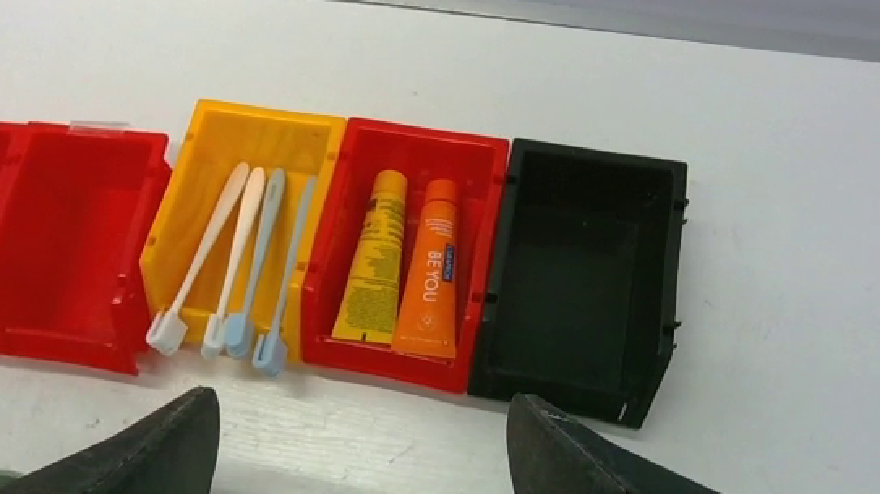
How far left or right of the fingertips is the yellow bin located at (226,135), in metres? Left by 0.115 m.
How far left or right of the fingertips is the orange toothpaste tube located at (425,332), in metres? Right by 0.040 m.
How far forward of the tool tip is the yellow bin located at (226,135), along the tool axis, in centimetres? 36.8 cm.
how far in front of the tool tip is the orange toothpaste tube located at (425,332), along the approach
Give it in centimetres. 20.6 cm.
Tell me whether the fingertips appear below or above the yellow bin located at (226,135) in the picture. Below.
